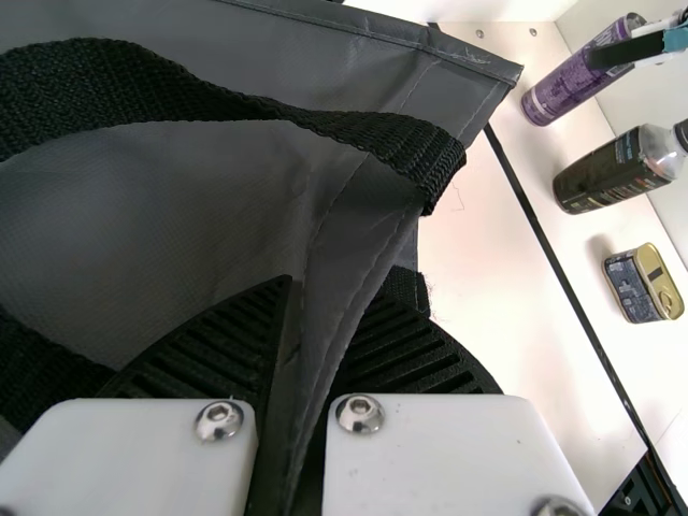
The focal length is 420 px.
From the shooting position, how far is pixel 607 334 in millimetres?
526

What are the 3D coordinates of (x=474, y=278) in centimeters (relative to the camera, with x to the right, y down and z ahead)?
(14.0, 3.0, 45.0)

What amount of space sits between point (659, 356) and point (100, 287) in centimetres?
67.1

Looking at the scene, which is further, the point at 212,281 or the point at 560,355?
the point at 560,355

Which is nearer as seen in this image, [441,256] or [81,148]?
[81,148]

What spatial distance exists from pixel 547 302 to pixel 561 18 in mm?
518

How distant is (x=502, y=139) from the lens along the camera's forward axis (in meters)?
0.546

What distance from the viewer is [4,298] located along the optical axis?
153 mm

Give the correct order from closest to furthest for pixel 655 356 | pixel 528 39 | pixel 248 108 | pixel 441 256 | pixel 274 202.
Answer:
1. pixel 248 108
2. pixel 274 202
3. pixel 441 256
4. pixel 655 356
5. pixel 528 39

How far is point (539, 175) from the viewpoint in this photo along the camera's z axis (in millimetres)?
560

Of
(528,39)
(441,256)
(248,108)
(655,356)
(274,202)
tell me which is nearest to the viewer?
(248,108)

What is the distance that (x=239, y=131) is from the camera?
0.678 feet

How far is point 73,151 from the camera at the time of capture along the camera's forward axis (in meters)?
0.173

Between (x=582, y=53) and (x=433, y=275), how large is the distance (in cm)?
34.1

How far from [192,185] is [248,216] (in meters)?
0.029

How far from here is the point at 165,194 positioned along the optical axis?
7.37 inches

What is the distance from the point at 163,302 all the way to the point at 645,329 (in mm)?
631

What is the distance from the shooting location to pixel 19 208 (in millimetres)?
161

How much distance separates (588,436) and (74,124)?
1.777 feet

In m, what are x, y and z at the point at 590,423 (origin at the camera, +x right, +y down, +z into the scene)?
(0.278, 0.193, 0.467)

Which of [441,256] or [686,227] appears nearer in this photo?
[441,256]

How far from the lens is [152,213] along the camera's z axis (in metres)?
0.183

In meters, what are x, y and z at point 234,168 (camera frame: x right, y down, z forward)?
(-0.052, -0.040, 0.202)
